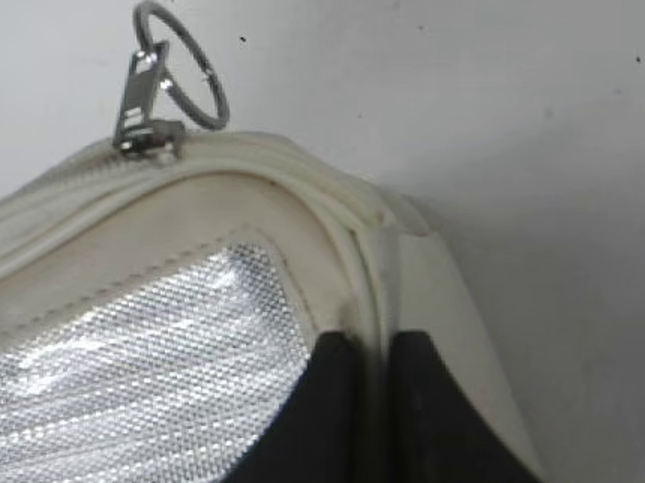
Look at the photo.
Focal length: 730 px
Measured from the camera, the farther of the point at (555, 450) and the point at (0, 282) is the point at (555, 450).
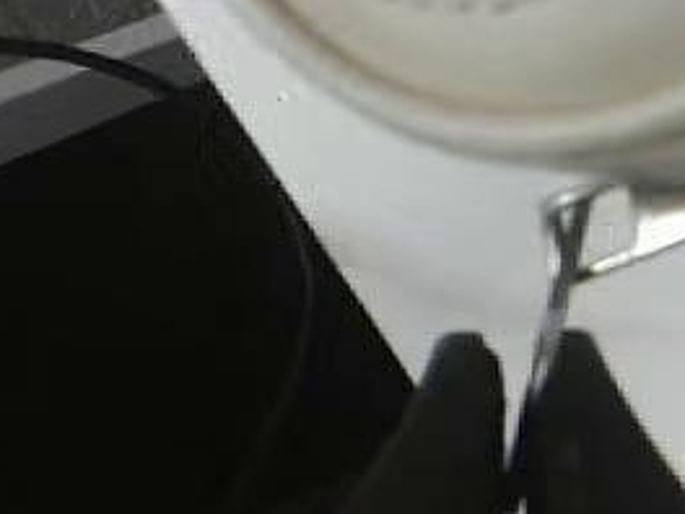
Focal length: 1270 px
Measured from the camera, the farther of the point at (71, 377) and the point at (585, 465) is the point at (71, 377).
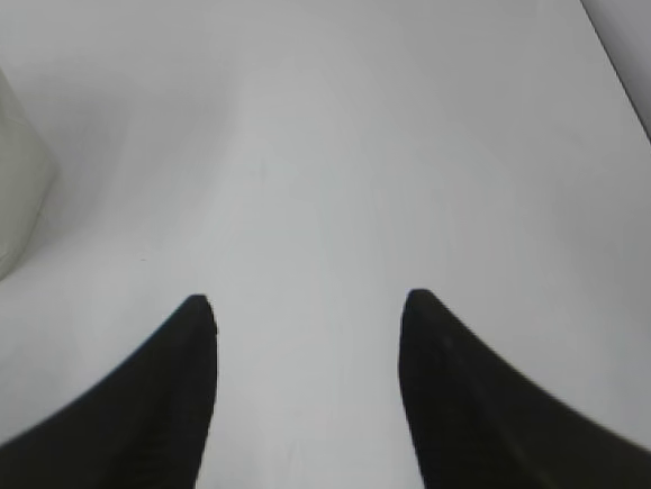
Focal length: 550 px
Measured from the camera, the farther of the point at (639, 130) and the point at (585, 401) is the point at (639, 130).
